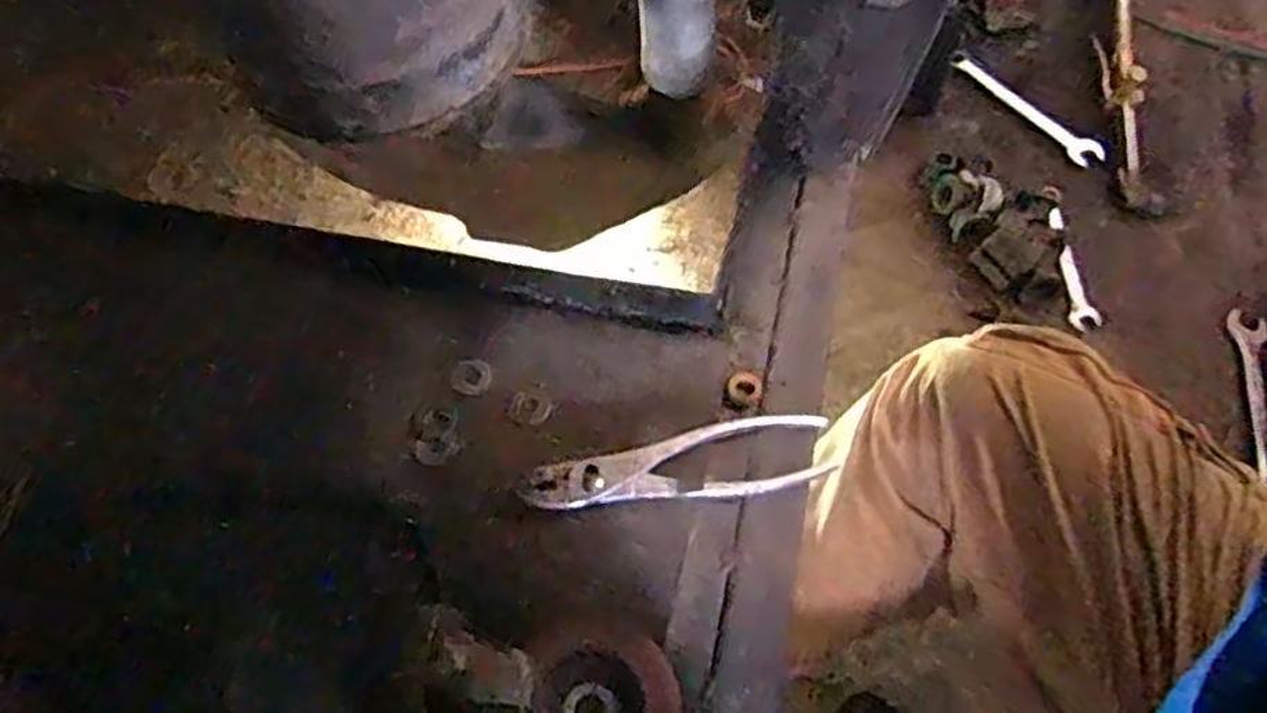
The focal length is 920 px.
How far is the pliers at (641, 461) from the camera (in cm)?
55.1
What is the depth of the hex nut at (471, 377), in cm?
58.2
